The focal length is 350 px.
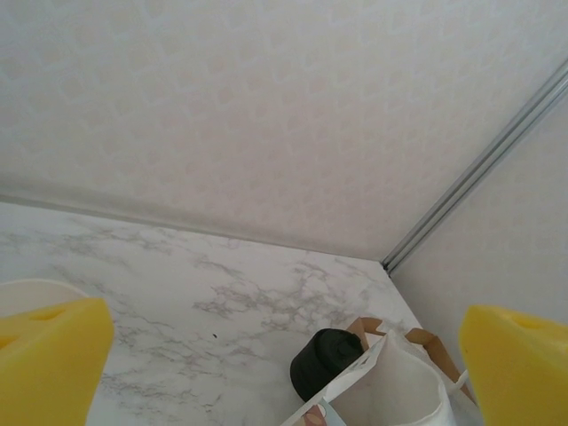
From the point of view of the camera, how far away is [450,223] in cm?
87.6

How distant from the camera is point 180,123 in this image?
533 mm

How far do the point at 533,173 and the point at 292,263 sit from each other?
55.1cm

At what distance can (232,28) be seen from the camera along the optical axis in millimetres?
463

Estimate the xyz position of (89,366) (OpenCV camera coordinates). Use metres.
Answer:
(-0.048, 0.039, 0.086)

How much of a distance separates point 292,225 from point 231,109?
317 mm

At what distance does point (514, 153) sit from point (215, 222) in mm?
679

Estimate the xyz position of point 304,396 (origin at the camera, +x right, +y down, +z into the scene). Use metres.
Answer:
(0.032, 0.265, 0.496)

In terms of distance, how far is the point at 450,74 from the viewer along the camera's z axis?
62.4 centimetres

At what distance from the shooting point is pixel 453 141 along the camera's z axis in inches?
29.54

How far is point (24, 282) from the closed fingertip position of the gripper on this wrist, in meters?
0.24

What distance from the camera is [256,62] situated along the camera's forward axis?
503 millimetres

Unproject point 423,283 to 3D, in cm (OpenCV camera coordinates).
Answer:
(36.9, 18.9, 90.6)

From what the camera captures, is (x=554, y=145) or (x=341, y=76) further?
(x=554, y=145)

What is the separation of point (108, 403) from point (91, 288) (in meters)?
0.15

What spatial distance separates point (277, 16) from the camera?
18.48 inches

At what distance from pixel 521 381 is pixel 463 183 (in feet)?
2.86

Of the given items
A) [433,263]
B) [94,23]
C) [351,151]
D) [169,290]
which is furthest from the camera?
[433,263]

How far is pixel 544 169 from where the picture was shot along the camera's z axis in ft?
2.36

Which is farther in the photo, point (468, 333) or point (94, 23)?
point (94, 23)

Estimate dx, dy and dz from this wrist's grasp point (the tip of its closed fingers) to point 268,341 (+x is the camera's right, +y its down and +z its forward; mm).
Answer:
(-24, 176, 455)

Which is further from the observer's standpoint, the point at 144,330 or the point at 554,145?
the point at 554,145

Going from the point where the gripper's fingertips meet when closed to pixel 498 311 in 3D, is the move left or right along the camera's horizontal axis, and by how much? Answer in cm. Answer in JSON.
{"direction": "right", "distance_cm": 5.1}

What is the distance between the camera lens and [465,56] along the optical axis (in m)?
0.61

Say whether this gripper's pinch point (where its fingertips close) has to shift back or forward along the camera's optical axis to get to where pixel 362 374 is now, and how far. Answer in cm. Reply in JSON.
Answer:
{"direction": "forward", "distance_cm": 13.3}

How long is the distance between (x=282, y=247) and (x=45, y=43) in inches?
21.10

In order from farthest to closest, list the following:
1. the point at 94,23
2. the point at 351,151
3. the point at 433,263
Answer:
the point at 433,263 → the point at 351,151 → the point at 94,23
